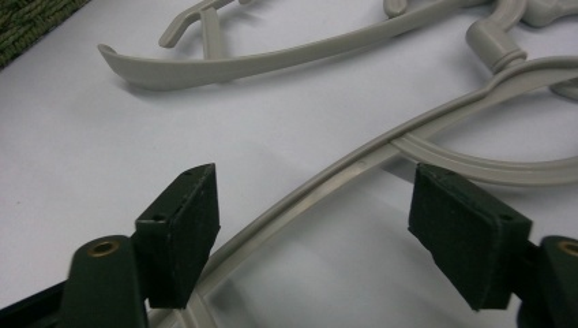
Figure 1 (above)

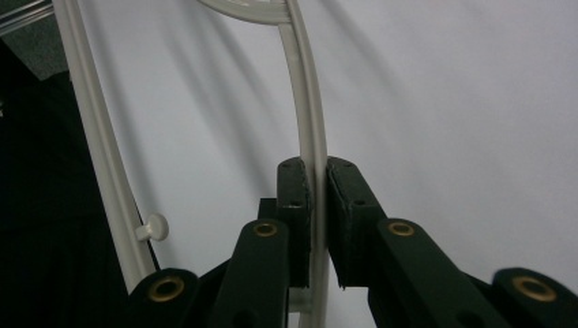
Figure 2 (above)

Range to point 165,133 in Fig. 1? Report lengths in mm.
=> Around 162 millimeters.
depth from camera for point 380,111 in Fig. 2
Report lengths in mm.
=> Around 201 millimeters.
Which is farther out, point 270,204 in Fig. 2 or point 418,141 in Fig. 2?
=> Point 418,141 in Fig. 2.
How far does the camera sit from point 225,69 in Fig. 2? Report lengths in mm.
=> Around 218 millimeters.
